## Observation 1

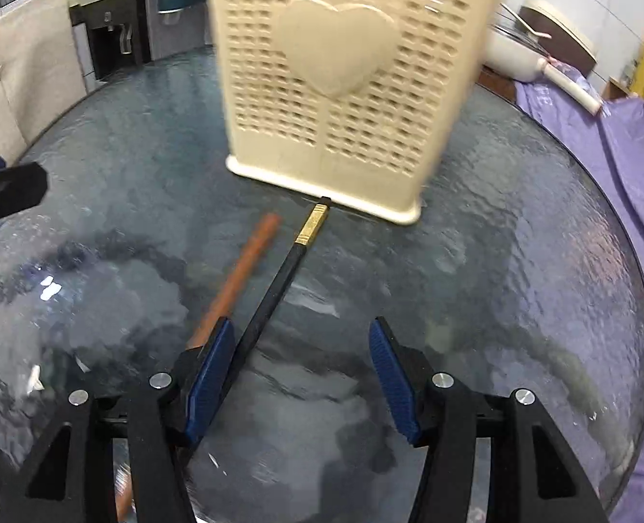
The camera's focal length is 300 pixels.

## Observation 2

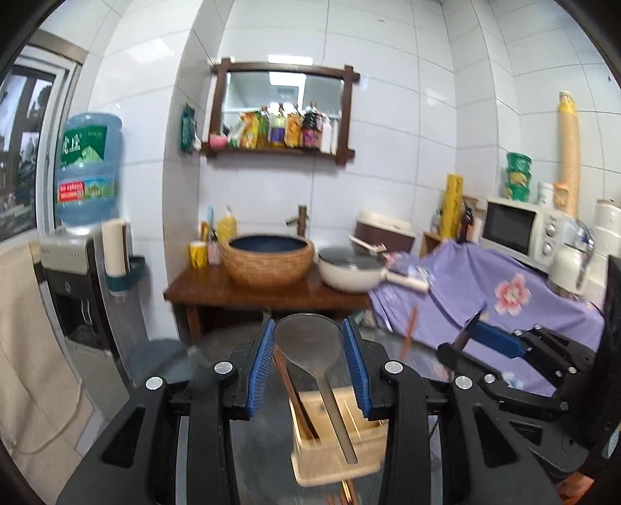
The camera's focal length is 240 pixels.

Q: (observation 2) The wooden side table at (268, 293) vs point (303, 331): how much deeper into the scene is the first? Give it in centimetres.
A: roughly 72.9 cm
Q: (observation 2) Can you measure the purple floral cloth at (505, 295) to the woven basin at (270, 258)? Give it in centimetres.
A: roughly 90.0 cm
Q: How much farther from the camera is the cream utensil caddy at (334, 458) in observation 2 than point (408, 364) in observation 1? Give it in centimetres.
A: 11.8 cm
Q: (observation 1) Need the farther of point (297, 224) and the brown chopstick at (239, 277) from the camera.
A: point (297, 224)
